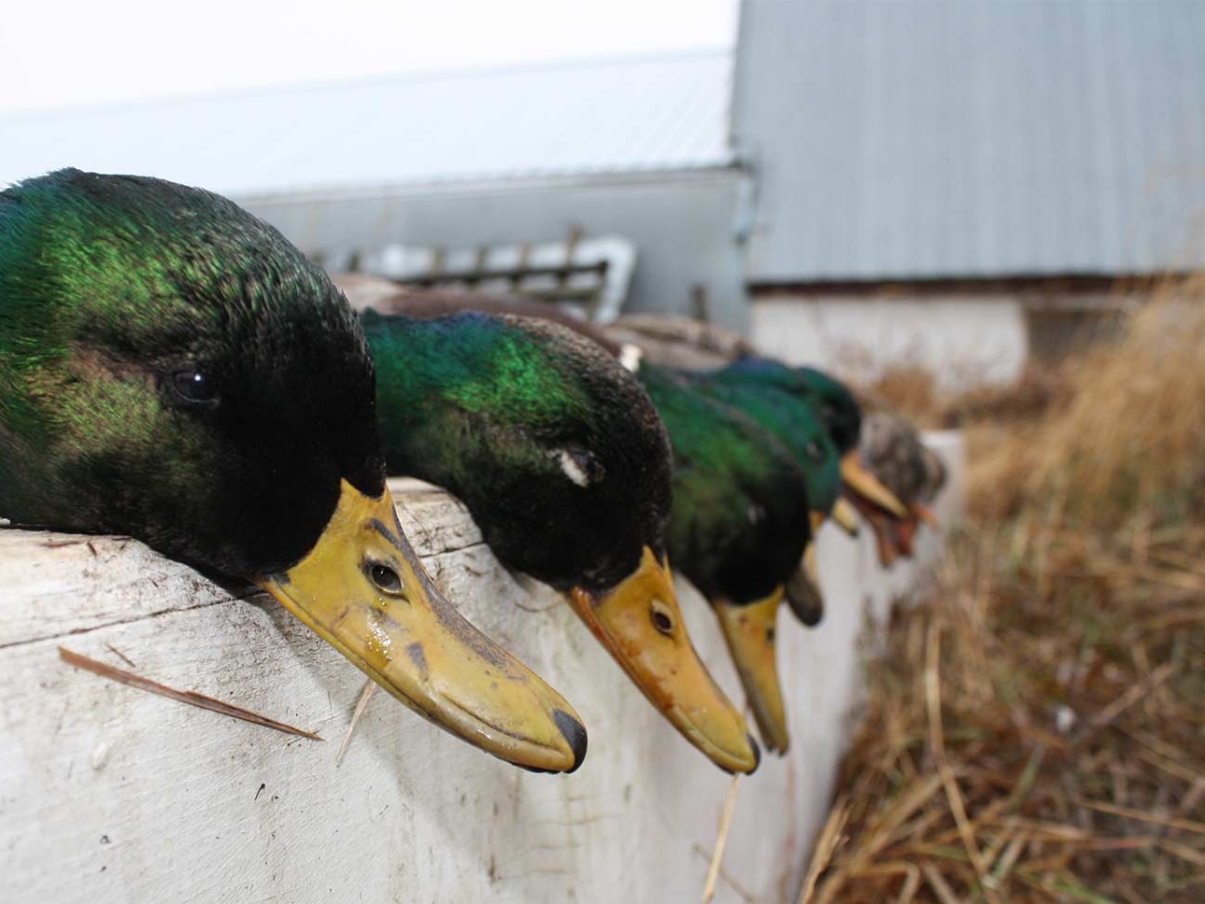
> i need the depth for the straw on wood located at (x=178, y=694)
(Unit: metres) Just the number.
0.261
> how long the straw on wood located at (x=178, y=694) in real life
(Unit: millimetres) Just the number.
43
